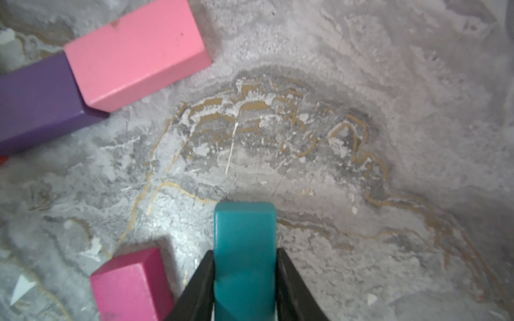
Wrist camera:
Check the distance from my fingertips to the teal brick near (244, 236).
2.3 centimeters

